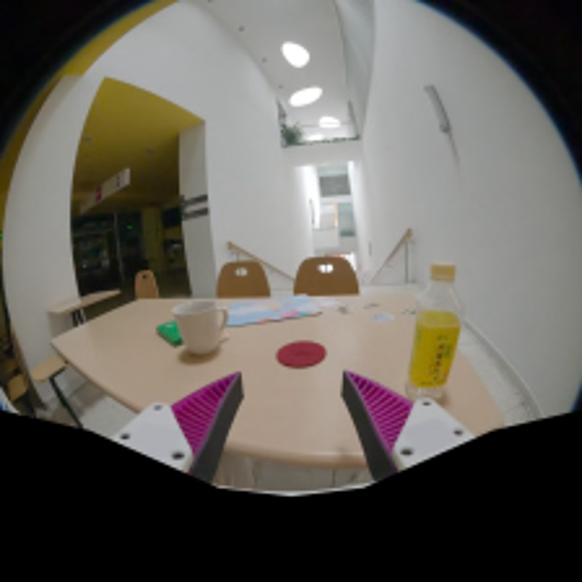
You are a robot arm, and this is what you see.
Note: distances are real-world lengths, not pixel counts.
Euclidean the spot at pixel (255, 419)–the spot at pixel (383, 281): 17.3 feet
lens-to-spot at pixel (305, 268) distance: 4.2 feet
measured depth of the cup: 1.3 feet
